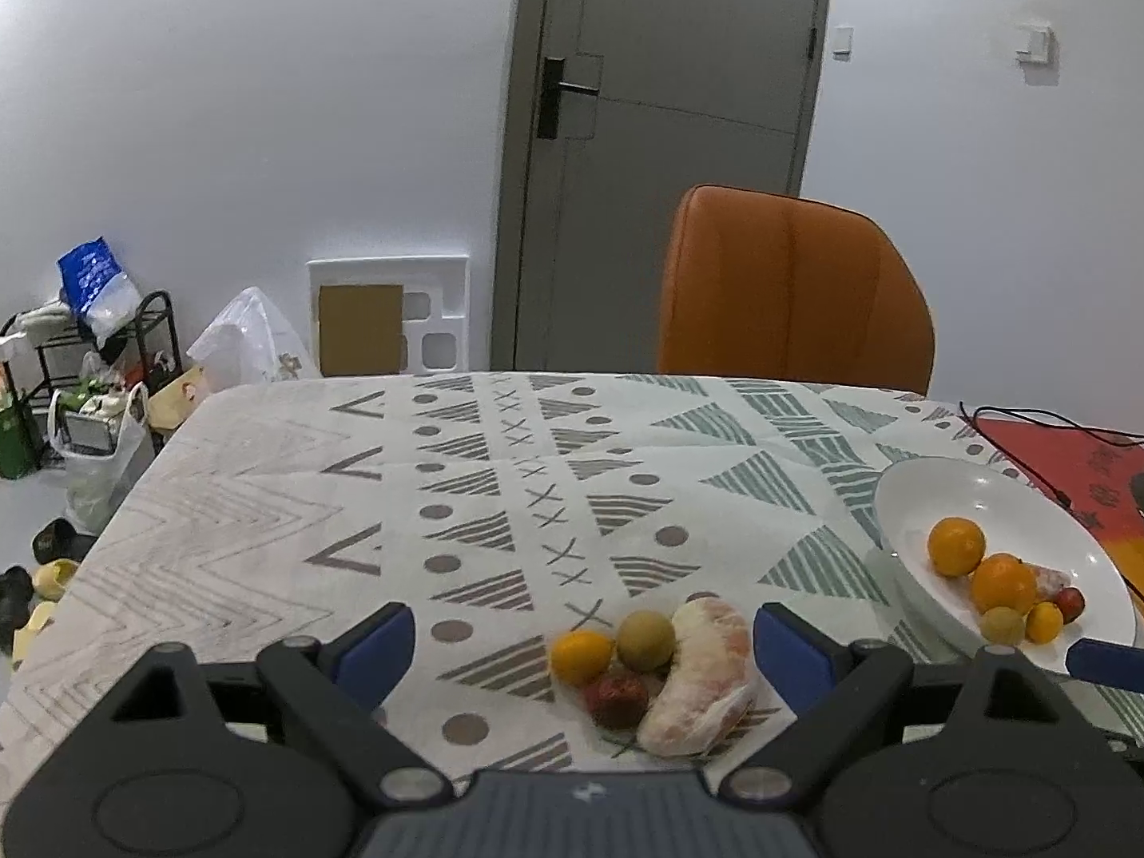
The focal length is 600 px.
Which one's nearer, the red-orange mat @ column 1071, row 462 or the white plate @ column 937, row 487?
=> white plate
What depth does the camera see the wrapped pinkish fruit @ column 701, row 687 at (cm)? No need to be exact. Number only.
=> 23
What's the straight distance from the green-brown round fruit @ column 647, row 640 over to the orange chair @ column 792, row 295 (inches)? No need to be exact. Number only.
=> 27
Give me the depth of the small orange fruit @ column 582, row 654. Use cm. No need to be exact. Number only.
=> 24
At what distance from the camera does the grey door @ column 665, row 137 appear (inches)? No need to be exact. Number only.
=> 57
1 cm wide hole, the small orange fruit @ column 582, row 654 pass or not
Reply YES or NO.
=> NO
